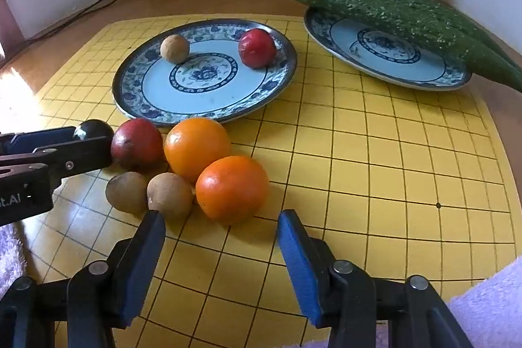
1. Is the width of the orange at <233, 187> smaller than 8 centimeters?
[A] Yes [B] No
[A]
2. If you use the long bumpy green gourd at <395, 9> as a reference, is the fruit plate at <213, 86> on the left or the right in the photo?
[A] right [B] left
[B]
3. Could you check if the long bumpy green gourd is to the left or right of the orange at <233, 187> in this image?
[A] right [B] left
[A]
4. If someone slid the fruit plate at <213, 86> over to the long bumpy green gourd, would it travel up or down in the frame?
[A] down [B] up
[B]
